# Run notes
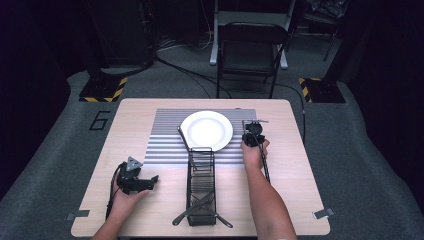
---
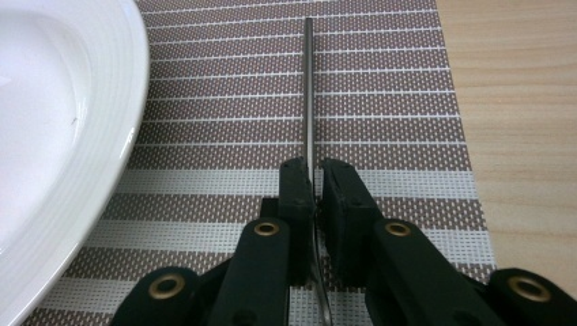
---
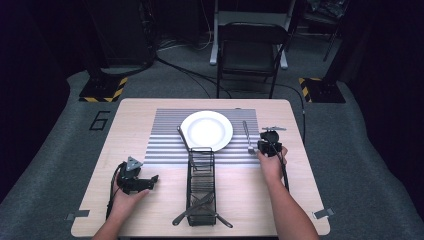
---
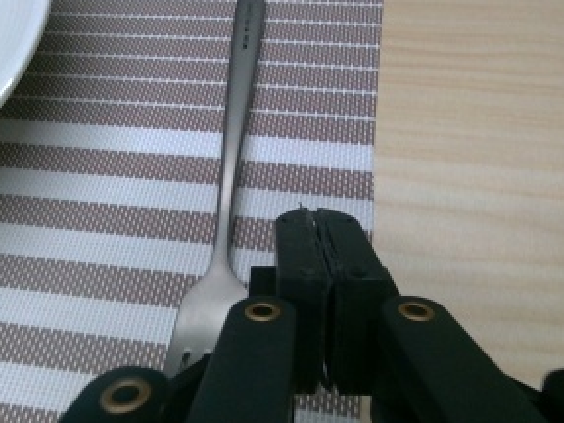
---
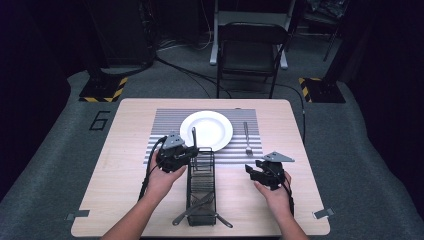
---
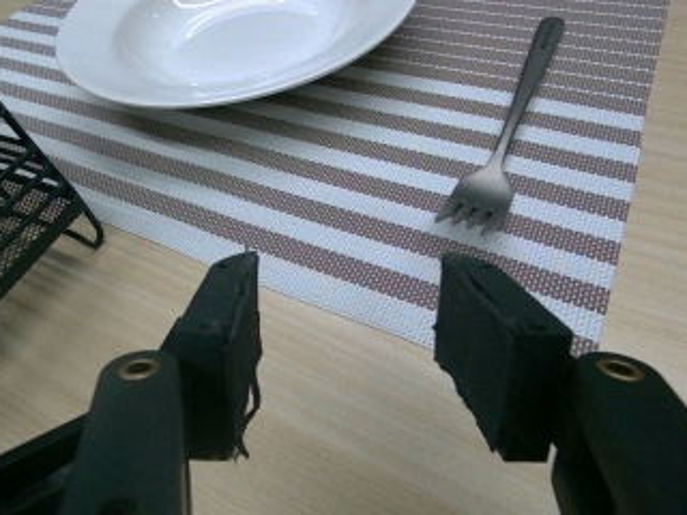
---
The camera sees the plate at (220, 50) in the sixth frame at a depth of 284 millimeters.
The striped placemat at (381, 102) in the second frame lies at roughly 130 millimeters from the camera.
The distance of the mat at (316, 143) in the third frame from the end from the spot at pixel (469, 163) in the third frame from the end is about 55 millimeters.
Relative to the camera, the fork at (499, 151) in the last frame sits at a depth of 214 millimeters.
